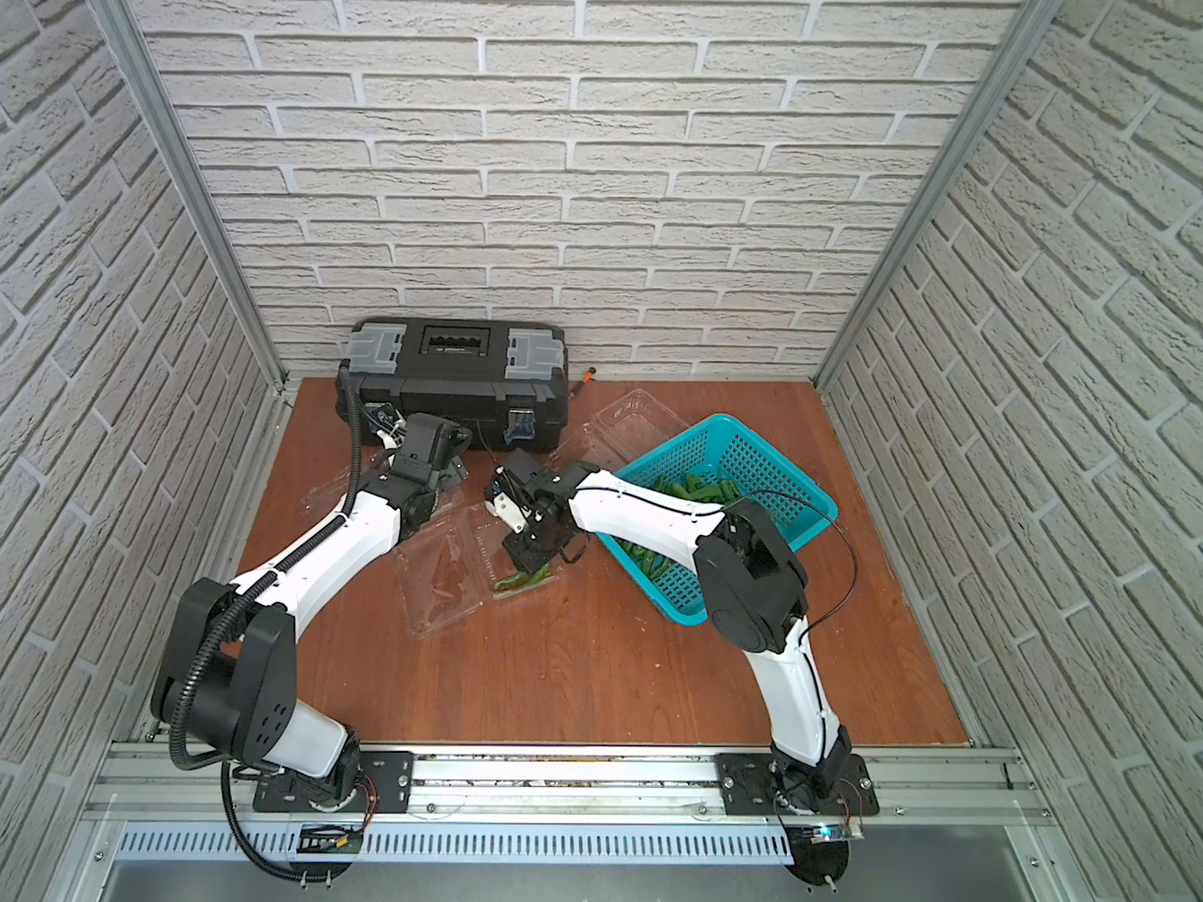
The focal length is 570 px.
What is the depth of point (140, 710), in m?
0.845
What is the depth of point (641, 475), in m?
0.988
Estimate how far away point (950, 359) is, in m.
0.903
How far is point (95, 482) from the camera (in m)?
0.735
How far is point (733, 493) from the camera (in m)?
1.031
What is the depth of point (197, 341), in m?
0.972
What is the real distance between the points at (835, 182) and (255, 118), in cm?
92.3
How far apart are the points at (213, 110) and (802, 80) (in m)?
0.869
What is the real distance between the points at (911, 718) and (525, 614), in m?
0.572
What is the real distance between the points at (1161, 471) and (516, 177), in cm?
88.7
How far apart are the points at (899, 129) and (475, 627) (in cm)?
100.7
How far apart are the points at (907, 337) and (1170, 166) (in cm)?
43.0
